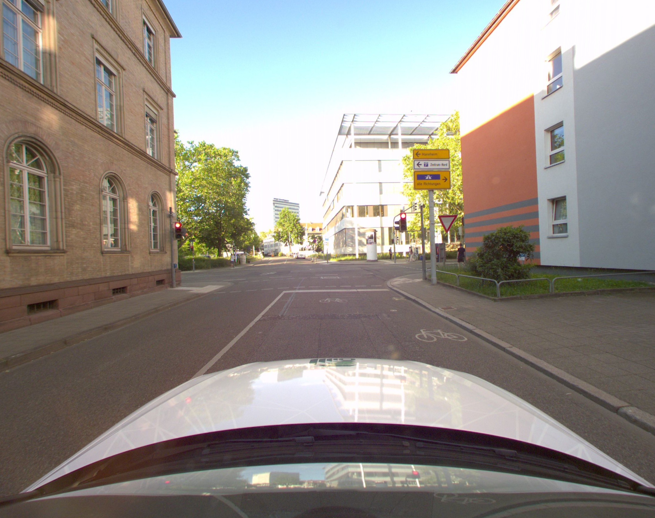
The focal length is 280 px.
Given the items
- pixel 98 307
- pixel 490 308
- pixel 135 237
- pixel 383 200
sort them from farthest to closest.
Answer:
pixel 383 200 → pixel 135 237 → pixel 98 307 → pixel 490 308

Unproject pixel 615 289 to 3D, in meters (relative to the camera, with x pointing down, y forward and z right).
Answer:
(0.79, 7.44, 7.61)

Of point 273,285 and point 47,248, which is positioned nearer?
point 47,248

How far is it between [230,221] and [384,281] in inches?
1490

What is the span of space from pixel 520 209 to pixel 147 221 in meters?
16.6

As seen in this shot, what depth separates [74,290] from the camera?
817 centimetres

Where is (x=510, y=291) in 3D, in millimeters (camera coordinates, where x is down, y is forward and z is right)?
(872, 7820, 5068)

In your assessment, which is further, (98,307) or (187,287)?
(187,287)

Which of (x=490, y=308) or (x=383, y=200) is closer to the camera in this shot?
(x=490, y=308)

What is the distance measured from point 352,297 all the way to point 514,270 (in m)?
4.97

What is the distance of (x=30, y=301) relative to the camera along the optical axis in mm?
6832

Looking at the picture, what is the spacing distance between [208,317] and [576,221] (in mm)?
12761

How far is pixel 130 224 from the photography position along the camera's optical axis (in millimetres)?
10994

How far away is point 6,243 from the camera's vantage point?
20.9ft

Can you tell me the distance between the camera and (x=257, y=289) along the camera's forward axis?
42.2 feet

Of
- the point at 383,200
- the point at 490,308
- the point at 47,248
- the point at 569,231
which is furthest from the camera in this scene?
the point at 383,200

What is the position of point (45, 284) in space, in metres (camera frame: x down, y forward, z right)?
(0.64, 7.33, -7.26)

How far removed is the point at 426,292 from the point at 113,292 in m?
11.1

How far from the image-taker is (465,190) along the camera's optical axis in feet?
55.0

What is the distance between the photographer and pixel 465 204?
16827mm

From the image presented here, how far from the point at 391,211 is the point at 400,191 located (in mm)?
7956

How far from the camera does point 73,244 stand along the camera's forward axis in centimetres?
820

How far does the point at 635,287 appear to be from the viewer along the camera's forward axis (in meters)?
7.44
